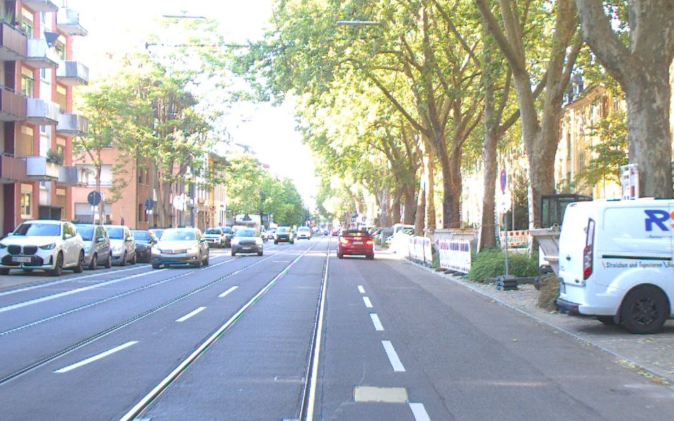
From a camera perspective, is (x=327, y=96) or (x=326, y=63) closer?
(x=326, y=63)

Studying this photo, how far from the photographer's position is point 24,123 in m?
50.4

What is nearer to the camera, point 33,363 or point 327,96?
point 33,363

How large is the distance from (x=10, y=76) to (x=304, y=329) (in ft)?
128

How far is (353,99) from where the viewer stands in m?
55.7

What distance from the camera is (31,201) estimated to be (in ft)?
176

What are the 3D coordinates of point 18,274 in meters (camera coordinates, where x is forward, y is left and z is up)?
(31.30, 9.45, -1.82)

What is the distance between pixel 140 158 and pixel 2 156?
26316 mm

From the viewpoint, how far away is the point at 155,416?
27.4 feet

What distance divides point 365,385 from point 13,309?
1090 centimetres

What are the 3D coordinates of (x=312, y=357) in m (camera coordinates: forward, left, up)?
(12.25, 0.28, -1.64)

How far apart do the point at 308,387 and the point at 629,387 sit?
331 cm

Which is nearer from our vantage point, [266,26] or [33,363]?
[33,363]

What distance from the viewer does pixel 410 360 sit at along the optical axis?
39.1 ft

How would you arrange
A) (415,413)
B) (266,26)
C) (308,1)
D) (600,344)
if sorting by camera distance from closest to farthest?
(415,413), (600,344), (308,1), (266,26)

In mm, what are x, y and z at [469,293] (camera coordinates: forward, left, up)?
(24912, -3149, -1901)

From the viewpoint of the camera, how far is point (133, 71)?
2893 inches

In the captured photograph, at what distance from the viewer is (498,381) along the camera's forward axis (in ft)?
34.8

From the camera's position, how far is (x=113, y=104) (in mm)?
70873

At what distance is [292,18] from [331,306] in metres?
32.3

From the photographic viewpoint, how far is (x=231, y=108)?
258ft

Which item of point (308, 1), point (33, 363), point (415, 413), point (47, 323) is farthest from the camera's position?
point (308, 1)

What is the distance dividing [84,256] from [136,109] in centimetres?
3835
